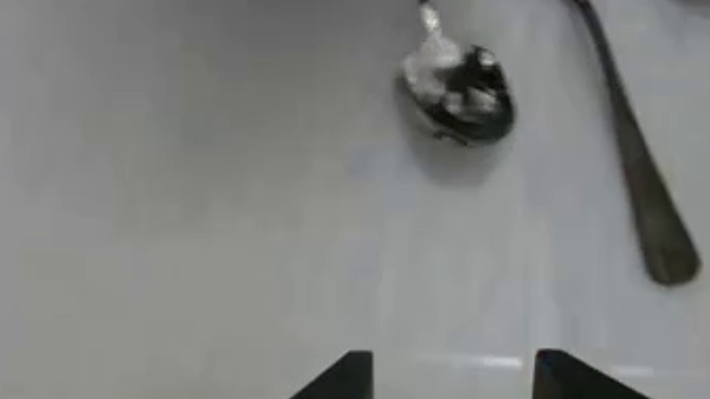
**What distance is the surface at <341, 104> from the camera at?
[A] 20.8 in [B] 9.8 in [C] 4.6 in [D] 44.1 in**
[B]

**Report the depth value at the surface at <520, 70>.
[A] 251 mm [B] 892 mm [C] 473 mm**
[A]

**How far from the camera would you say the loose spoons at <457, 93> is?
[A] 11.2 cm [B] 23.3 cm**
[B]

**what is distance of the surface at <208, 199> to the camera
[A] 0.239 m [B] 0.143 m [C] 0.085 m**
[A]

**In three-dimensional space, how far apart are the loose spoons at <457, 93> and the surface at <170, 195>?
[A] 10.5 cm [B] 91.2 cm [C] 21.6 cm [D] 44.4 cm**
[A]

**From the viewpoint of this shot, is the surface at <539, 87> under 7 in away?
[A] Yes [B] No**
[B]

